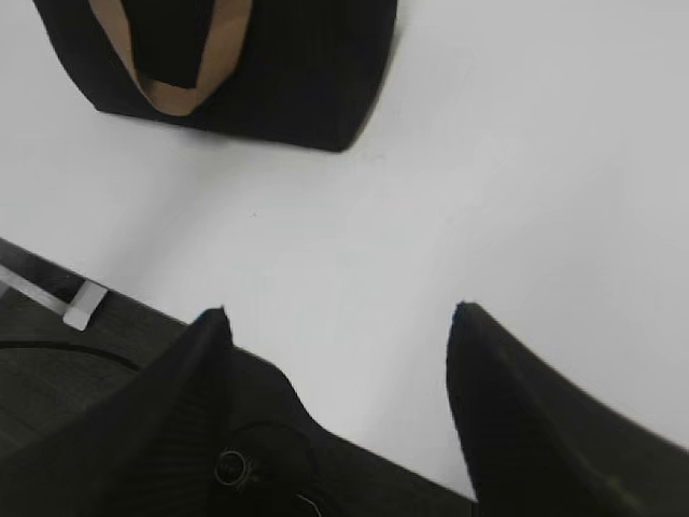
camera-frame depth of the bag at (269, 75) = 38.5 centimeters.
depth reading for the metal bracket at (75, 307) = 132.4 centimeters.
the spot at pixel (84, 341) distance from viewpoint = 130.9 centimeters.
